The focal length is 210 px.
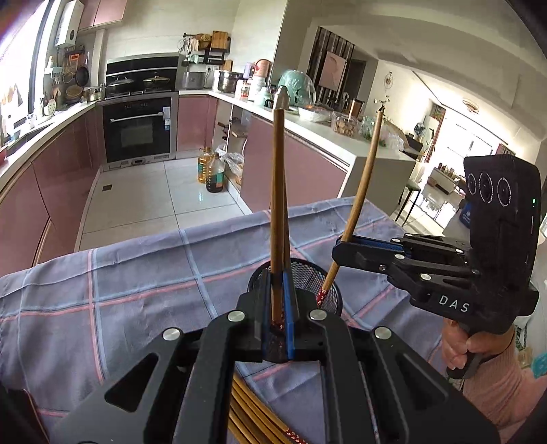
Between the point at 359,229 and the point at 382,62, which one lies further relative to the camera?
the point at 382,62

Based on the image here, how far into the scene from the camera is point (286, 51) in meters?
1.319

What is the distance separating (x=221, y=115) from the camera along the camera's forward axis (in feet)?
5.646

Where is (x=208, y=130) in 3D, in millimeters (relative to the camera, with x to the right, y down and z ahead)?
(-720, -981, 2048)

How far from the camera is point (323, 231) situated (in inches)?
16.10

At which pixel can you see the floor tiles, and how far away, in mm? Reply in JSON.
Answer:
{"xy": [150, 202], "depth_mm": 1489}

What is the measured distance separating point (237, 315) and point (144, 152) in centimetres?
237.6

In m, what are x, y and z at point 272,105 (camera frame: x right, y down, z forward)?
(-0.017, -0.731, 1.195)

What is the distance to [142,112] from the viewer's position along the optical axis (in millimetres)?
1572

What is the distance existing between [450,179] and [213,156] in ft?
14.916

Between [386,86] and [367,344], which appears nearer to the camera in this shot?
[367,344]

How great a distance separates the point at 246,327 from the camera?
0.076 meters

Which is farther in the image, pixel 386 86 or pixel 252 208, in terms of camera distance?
pixel 386 86

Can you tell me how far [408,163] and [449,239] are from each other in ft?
3.142

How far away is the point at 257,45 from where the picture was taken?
146.5cm

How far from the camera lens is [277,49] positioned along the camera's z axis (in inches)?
50.44

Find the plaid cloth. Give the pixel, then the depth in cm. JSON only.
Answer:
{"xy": [137, 283], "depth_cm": 23.4}

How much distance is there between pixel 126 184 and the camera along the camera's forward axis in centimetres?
159.1

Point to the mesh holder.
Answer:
[318, 273]

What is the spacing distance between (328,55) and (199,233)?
12.285 ft
